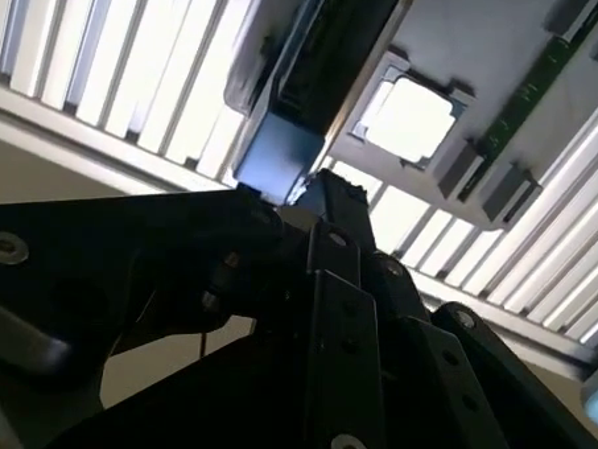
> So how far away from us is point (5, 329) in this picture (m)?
Roughly 0.065 metres from the viewpoint.
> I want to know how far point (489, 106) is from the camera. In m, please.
About 0.310 metres from the camera.
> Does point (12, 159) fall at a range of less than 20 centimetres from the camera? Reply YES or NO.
NO
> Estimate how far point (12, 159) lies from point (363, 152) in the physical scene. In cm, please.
22.9 centimetres
